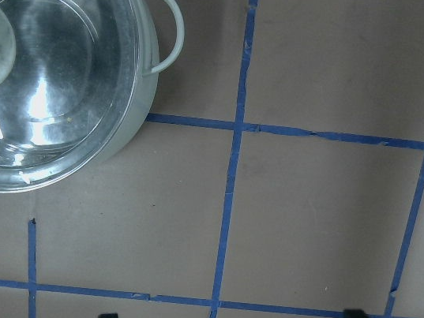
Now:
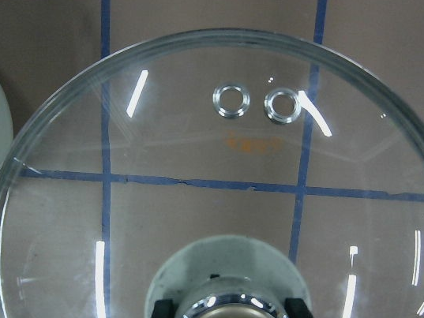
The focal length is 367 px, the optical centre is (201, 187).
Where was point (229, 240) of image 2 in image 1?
moved
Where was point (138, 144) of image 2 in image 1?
[280, 91]
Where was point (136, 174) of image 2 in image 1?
[269, 124]
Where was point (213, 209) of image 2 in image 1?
[342, 163]
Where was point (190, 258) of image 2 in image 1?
moved
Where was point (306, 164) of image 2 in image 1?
out of view
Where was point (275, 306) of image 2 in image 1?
moved
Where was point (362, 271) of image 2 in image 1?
out of view
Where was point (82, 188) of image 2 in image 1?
[215, 134]
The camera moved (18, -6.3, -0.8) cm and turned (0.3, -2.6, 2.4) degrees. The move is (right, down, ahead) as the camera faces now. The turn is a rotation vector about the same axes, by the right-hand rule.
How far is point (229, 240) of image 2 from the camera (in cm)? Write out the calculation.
Same point in image 1: it moved, so can't triangulate
Depth by eye ≈ 15.4 cm
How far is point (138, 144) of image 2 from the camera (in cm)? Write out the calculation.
Same point in image 1: (280, 91)
Lens distortion: small
With the camera's turn undone = (280, 91) rotated by (-0.3, 2.6, -2.4) degrees = (293, 88)
Parallax in x = 293 - 138 = 155 px
Pixels from centre = 293 - 201 = 92 px
Depth = (focal length · move right - pixels from centre · move ahead) / parallax = (367 · 18 - 92 · (-0.8)) / 155 = (6606 - (-73.6)) / 155 = 6679.6 / 155 = 43.1 cm
